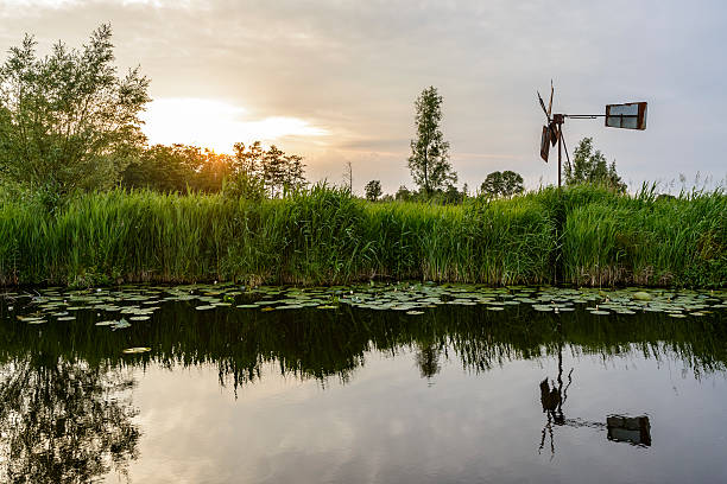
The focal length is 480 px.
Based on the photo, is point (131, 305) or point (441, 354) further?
point (131, 305)

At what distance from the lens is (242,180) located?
941cm

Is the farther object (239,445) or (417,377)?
(417,377)

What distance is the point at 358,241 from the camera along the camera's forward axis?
30.8 ft

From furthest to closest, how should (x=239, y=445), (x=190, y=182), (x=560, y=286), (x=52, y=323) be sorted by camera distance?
1. (x=190, y=182)
2. (x=560, y=286)
3. (x=52, y=323)
4. (x=239, y=445)

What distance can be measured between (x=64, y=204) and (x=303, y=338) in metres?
7.23

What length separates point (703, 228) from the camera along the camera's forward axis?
9719mm

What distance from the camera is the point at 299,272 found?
9.27 m

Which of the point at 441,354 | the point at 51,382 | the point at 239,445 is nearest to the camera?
the point at 239,445

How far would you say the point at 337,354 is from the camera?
16.9 feet

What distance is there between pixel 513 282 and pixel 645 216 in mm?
3186

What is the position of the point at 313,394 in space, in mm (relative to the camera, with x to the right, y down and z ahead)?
(-418, 1264, 3979)

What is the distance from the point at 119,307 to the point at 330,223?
392 cm

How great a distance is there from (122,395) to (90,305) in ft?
12.8

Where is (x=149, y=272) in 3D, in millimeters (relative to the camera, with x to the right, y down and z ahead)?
(-4149, 586, 9297)

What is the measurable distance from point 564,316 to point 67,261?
351 inches

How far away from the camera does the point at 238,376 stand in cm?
442

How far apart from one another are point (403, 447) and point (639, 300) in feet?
20.8

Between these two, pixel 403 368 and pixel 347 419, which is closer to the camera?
pixel 347 419

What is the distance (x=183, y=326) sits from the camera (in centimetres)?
609

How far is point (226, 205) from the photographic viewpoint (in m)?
9.27

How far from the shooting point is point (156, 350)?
5121mm

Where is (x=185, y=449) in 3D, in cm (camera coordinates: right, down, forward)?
(-112, 130, 302)
